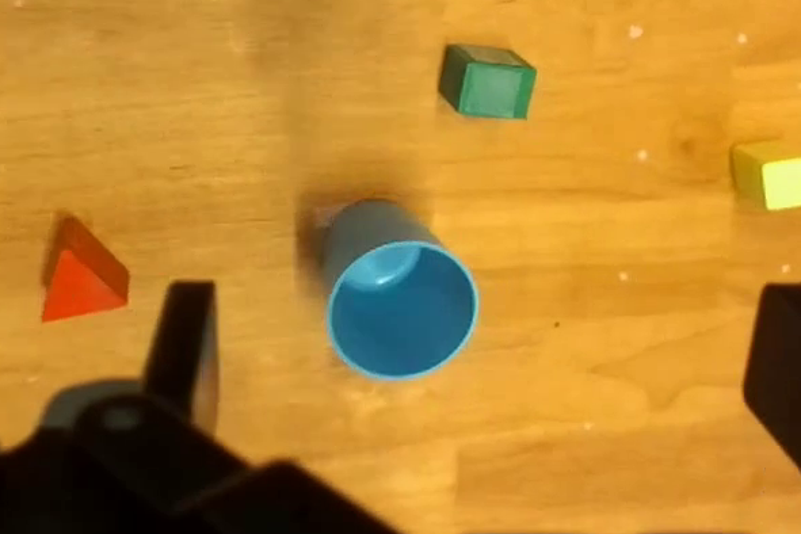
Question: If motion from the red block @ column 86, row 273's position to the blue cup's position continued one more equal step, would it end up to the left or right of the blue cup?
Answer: right

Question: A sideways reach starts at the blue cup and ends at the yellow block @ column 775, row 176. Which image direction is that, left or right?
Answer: right

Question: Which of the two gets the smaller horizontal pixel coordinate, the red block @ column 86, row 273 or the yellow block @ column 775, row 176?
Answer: the red block

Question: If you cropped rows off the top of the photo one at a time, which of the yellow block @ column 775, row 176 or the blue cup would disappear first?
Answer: the yellow block

